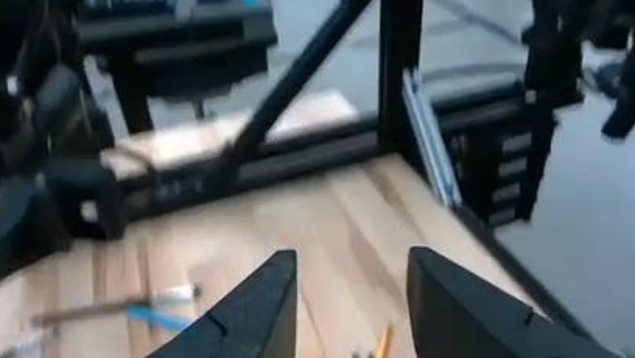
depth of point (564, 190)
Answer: Around 185.3cm.
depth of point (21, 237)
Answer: Around 28.3cm.
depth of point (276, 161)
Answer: Around 59.1cm.
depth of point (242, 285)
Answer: Around 8.5cm.
